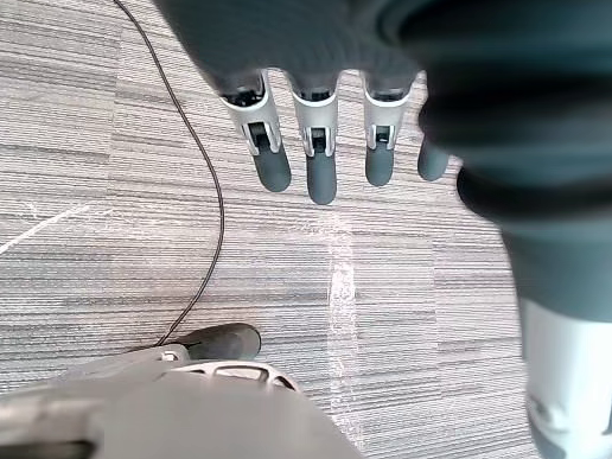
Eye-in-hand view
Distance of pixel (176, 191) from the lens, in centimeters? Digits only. 55.8
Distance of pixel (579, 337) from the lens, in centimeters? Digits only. 6.7
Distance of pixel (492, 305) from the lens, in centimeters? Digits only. 68.0
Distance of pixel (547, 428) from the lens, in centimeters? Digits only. 8.8
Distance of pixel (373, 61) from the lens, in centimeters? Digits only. 8.0
